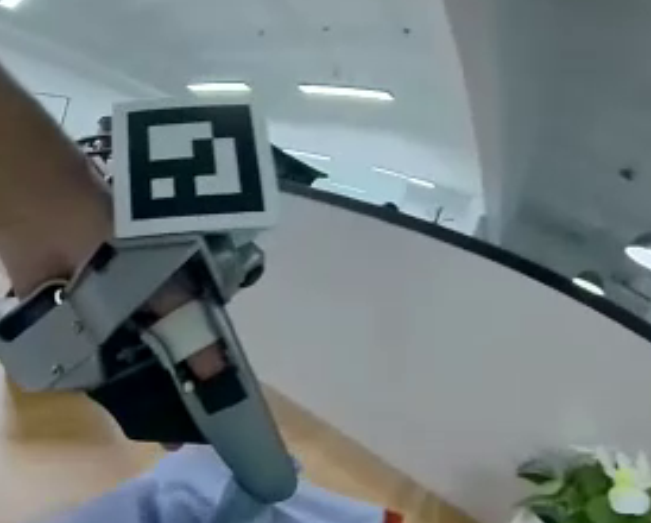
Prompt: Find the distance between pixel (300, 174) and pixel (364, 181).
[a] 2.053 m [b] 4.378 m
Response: [b] 4.378 m

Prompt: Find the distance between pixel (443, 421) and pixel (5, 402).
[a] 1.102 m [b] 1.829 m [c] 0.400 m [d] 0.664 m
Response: [c] 0.400 m

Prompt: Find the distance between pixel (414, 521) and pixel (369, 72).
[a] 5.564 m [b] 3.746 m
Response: [a] 5.564 m

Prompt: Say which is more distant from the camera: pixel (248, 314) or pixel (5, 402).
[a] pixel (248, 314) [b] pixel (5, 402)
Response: [a] pixel (248, 314)

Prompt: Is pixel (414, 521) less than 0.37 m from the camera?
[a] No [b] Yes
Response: [b] Yes

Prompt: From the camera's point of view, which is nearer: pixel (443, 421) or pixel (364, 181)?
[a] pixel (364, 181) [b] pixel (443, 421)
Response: [b] pixel (443, 421)

